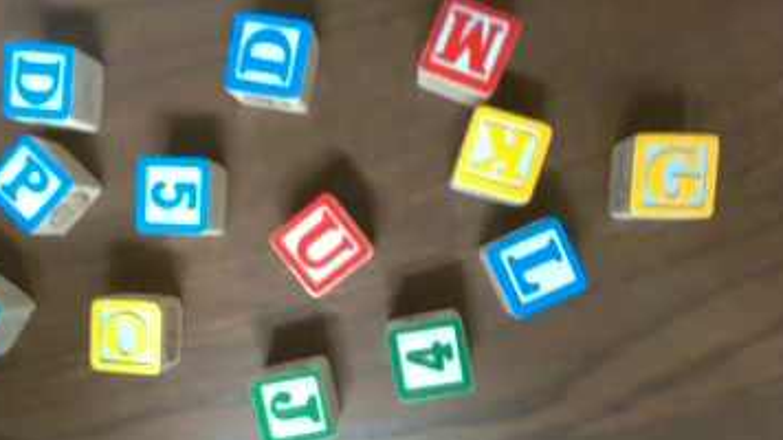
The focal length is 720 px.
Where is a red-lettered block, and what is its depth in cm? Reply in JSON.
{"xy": [324, 247], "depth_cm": 28.3}
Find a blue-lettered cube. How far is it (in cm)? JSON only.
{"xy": [269, 80], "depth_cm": 27.9}
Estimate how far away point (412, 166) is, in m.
0.30
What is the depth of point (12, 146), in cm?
32.5
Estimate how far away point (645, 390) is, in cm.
30.3
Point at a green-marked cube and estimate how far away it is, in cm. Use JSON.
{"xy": [432, 361], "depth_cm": 28.2}
